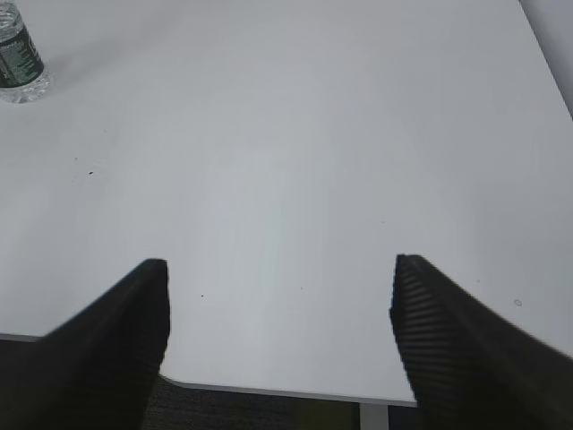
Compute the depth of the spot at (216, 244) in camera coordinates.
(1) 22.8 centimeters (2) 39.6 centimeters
2
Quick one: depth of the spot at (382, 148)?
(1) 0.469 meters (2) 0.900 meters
1
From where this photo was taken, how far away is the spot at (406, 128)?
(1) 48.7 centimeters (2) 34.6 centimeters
1
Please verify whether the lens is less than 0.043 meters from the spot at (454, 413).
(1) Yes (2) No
2
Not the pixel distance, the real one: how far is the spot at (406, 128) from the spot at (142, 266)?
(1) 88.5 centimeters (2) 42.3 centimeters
2
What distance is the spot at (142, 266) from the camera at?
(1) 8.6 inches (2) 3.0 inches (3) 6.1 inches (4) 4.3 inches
4
